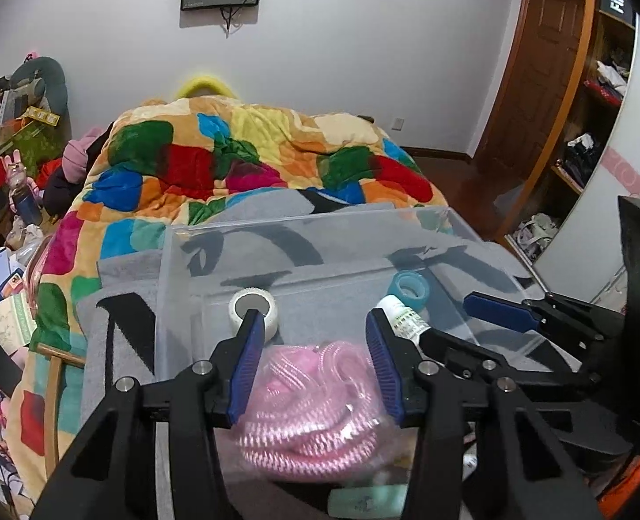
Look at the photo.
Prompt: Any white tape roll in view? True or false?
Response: true

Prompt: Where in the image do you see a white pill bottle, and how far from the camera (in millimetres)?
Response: (403, 318), 199 millimeters

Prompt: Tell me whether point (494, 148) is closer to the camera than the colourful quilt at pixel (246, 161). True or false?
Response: false

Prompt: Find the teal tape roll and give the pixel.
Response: (411, 287)

